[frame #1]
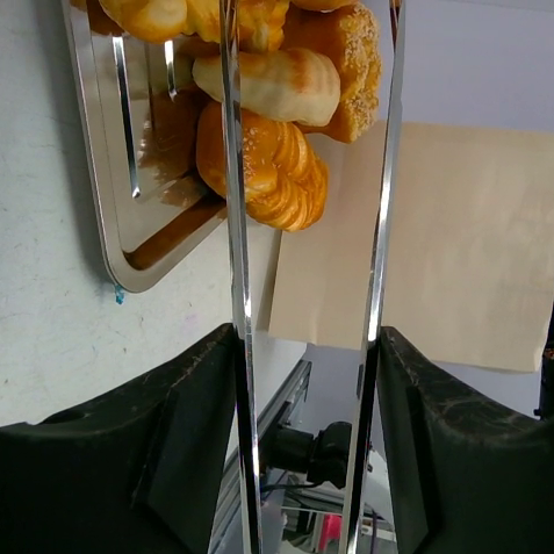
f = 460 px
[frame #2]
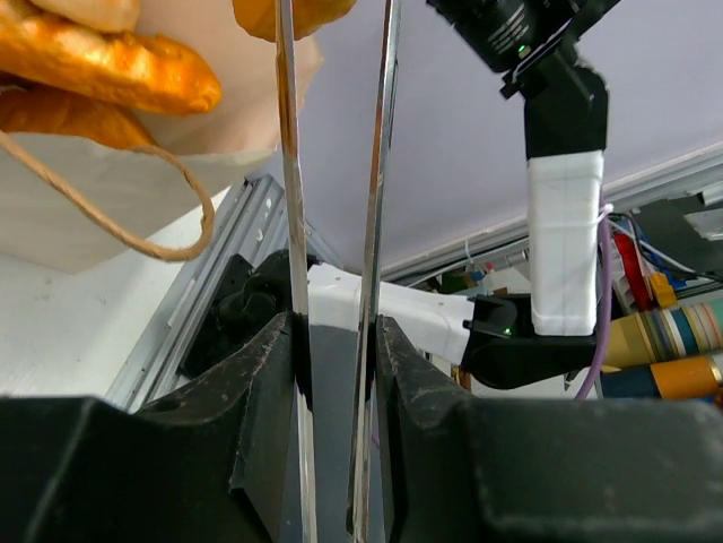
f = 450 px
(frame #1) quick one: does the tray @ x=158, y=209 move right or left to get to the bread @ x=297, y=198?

Right.

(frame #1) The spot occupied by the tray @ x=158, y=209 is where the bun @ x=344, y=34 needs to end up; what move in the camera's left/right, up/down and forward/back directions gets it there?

Left: 111 millimetres, then down: 153 millimetres, then back: 94 millimetres.

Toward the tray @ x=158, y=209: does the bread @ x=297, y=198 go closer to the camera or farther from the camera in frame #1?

Closer.

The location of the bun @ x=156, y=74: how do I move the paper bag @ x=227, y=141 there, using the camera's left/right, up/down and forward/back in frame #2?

Left: 35 millimetres, then up: 32 millimetres, then back: 42 millimetres.

